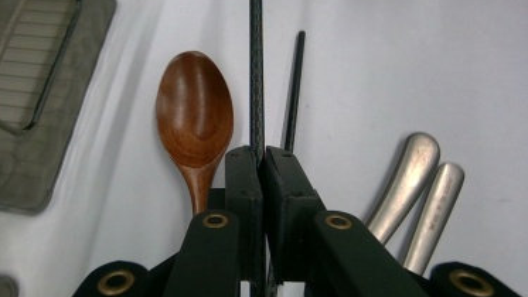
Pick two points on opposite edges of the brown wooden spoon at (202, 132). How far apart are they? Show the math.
Real size ~ 3.8 cm
Edge pixels: (159, 132), (231, 132)
Size in the image = 231 - 159 = 72 px
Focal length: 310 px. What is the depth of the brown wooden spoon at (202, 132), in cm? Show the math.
Distance = focal length * real size / size in the image = 310 * 3.8 / 72 = 16.4 cm
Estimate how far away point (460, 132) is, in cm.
16.4
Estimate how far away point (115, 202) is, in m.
0.164
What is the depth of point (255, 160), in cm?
10.0
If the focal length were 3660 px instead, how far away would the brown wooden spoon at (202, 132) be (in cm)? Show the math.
Distance = focal length * real size / size in the image = 3660 * 3.8 / 72 = 193.2 cm
